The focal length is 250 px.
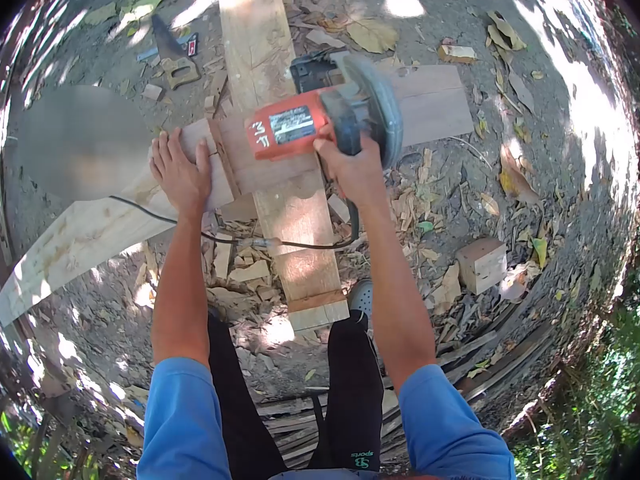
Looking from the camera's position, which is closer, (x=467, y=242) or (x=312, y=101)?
(x=312, y=101)

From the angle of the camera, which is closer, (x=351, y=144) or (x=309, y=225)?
(x=351, y=144)

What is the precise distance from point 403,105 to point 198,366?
1.738 ft

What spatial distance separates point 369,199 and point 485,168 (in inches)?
35.38

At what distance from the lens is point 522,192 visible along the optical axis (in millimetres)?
874

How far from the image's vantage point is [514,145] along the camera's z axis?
83.2cm

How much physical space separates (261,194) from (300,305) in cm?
33.4

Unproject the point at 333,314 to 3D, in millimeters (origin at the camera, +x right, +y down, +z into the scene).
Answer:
(37, 213, 680)

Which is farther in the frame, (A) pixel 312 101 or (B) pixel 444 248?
(B) pixel 444 248

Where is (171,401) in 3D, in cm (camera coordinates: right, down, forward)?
(-14.2, 15.6, 16.5)

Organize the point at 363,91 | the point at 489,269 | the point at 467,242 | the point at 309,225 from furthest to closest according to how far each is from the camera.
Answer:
the point at 467,242 > the point at 489,269 > the point at 309,225 > the point at 363,91

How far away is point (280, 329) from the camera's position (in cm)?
98.7

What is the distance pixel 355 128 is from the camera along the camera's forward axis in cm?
26.8

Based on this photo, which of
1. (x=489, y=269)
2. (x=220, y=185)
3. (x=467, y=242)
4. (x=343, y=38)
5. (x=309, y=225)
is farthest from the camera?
(x=467, y=242)

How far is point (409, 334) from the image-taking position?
29.4 centimetres

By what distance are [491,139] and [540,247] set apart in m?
0.679

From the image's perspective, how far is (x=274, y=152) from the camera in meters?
0.352

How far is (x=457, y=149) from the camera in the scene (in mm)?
825

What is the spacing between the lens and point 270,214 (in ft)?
1.919

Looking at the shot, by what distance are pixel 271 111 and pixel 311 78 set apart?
121 mm

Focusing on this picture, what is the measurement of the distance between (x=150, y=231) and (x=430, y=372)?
1.796 feet

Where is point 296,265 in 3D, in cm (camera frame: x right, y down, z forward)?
(-6.7, 7.4, 70.3)

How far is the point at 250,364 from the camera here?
1.011m
